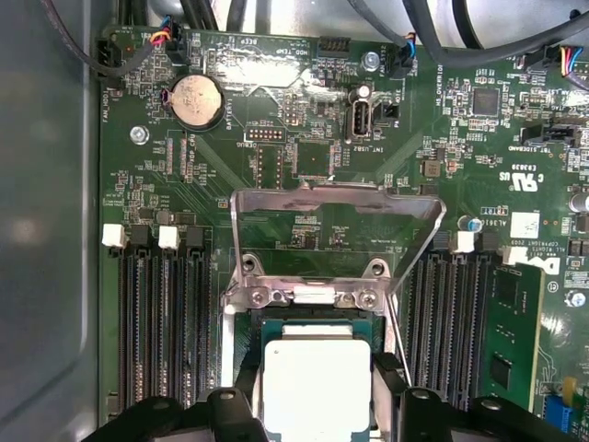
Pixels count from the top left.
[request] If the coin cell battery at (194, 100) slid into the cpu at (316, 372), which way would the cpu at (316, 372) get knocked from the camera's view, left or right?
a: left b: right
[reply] b
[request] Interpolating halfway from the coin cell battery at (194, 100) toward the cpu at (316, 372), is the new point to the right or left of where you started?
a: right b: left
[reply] a
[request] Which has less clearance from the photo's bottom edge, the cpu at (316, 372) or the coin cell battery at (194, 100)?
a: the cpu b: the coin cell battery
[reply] a
